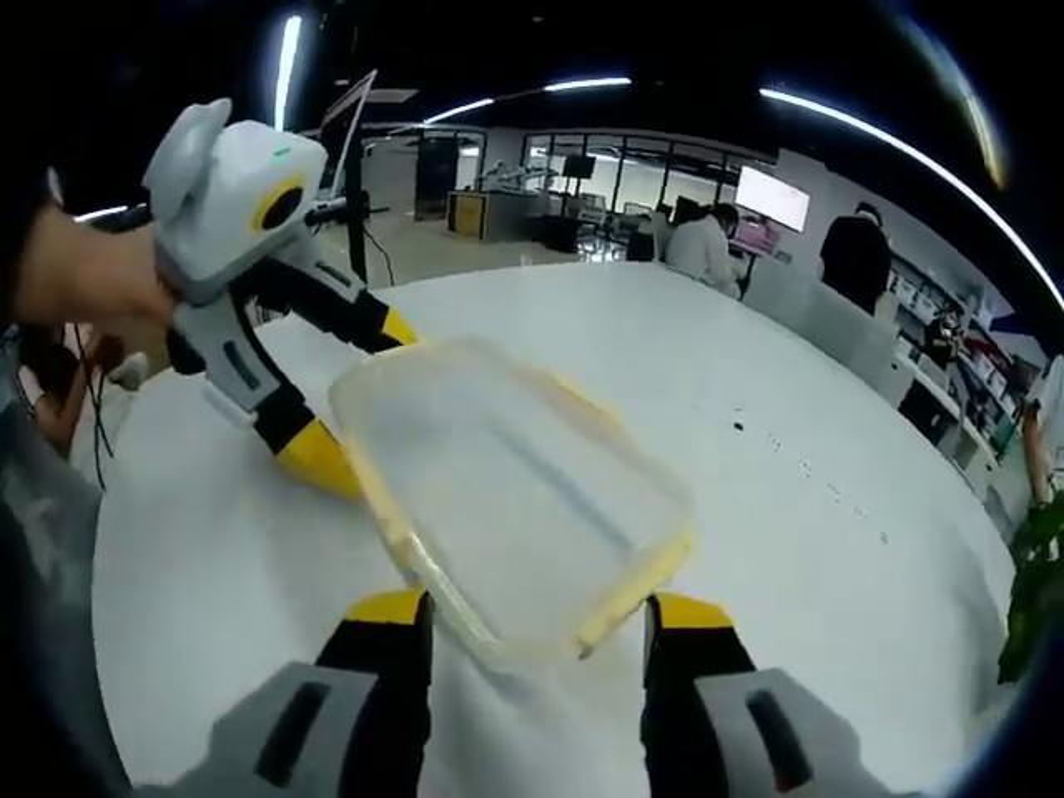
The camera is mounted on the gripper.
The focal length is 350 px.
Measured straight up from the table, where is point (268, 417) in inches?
about 3.1 inches
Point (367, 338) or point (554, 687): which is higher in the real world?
point (367, 338)
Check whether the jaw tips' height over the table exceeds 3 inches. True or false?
false
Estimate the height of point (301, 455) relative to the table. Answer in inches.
about 2.4 inches
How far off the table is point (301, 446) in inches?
about 2.5 inches
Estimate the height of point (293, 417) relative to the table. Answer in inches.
about 2.9 inches
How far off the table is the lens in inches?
about 6.8 inches
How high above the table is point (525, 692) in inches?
about 0.0 inches
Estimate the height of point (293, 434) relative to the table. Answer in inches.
about 2.7 inches
